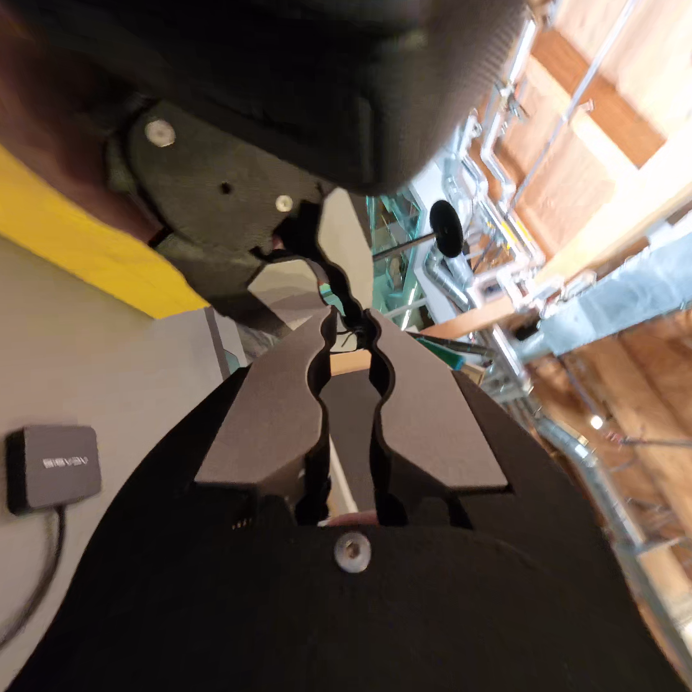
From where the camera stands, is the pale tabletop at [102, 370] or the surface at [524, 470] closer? The surface at [524, 470]
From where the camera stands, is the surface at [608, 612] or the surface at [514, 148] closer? The surface at [608, 612]
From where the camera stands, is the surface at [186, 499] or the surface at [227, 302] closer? The surface at [186, 499]
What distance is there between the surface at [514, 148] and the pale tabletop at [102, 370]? 4.16m
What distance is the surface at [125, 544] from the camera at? 0.06m
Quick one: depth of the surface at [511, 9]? 0.04m
